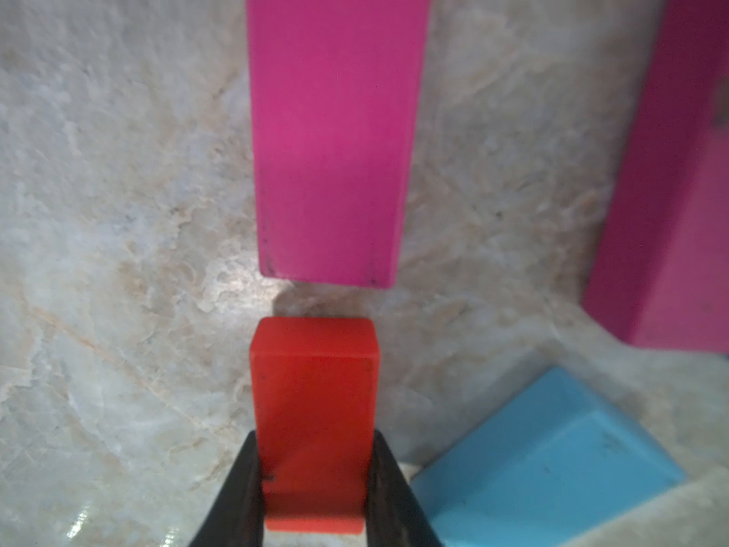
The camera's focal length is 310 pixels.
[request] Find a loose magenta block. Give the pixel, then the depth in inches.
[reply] (686, 213), 2.2 in
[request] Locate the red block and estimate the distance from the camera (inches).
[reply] (315, 378), 2.8 in
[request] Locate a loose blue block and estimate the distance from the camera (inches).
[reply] (544, 450), 3.0 in
